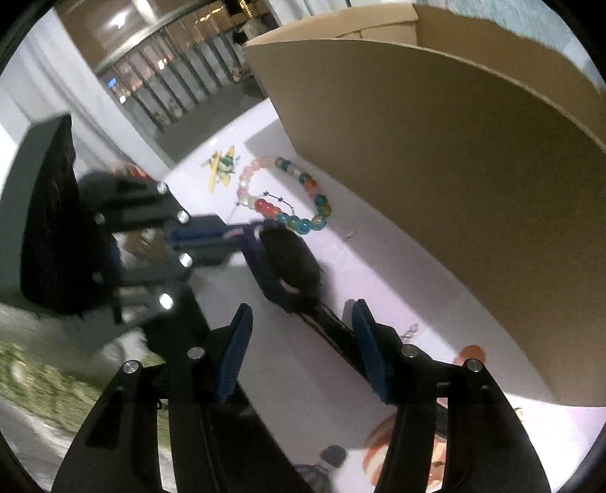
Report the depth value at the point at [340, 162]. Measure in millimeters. 153 millimeters
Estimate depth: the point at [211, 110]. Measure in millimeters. 1559 millimeters
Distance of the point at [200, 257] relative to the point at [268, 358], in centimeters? 7.5 centimeters
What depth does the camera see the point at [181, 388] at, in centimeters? 5.3 centimeters
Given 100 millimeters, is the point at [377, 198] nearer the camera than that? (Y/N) N
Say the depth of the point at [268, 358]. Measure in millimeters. 134 millimeters
